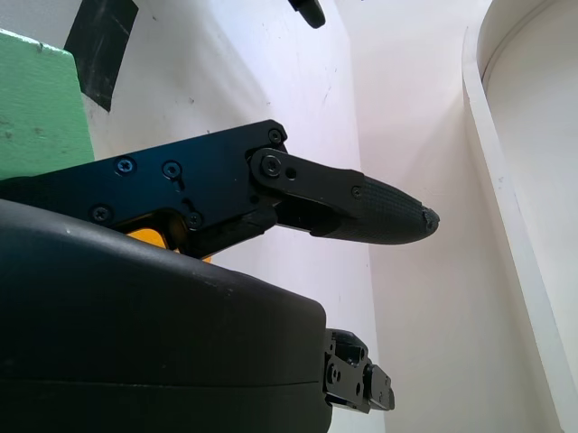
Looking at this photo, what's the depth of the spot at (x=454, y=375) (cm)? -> The distance from the camera to the spot at (x=454, y=375) is 71.6 cm.
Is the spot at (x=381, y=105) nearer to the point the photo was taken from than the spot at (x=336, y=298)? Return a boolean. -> False
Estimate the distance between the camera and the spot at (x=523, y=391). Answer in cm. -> The distance from the camera to the spot at (x=523, y=391) is 65.6 cm.
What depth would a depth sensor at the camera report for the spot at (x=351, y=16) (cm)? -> The scene depth at the spot at (x=351, y=16) is 117.7 cm.
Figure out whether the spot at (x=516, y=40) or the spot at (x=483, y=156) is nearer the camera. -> Comparing the spot at (x=483, y=156) with the spot at (x=516, y=40), the nearer to the camera is the spot at (x=483, y=156).
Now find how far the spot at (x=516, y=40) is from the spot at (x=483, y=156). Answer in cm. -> The actual distance between the spot at (x=483, y=156) and the spot at (x=516, y=40) is close to 46.7 cm.
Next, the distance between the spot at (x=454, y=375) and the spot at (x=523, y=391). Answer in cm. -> The 3D distance between the spot at (x=454, y=375) and the spot at (x=523, y=391) comes to 11.8 cm.
